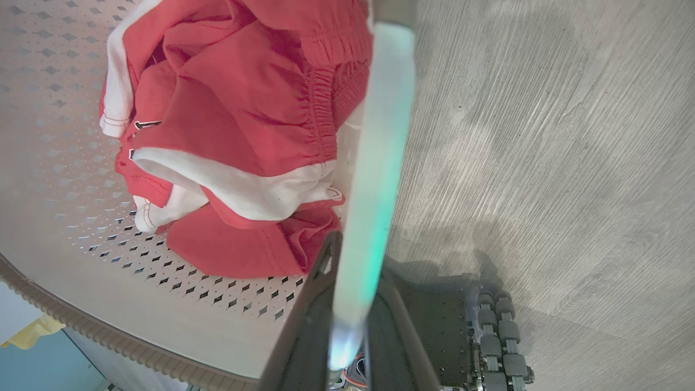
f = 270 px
Prompt: I want to know how far point (176,113) is from the camera. No need to be exact. Use a full sentence.
Response: Measured from the camera, point (176,113) is 6 inches away.

Prompt: Please tell me whether point (127,34) or point (423,238) is farther from the camera. Use a full sentence.
Response: Between point (127,34) and point (423,238), the one lying at greater depth is point (423,238).

Prompt: I need the actual distance from point (438,359) to point (127,34), not the on-screen one. No need to be exact. Use a full sentence.
Response: Measured point to point, point (438,359) and point (127,34) are 16 inches apart.

Prompt: What's the camera depth reading for point (438,359)? No need to be exact. Use a full sentence.
Response: Measured from the camera, point (438,359) is 12 inches away.

Prompt: Range to point (107,210)? No need to be exact. Use a full sentence.
Response: The picture puts point (107,210) at a depth of 8 inches.

Prompt: Work out how far point (541,241) is from the camera's viewpoint. No need to be exact. Use a full sentence.
Response: The depth at point (541,241) is 13 inches.

Prompt: From the camera, how far is point (125,210)? No need to be exact. Use a full sentence.
Response: Point (125,210) is at a depth of 8 inches.

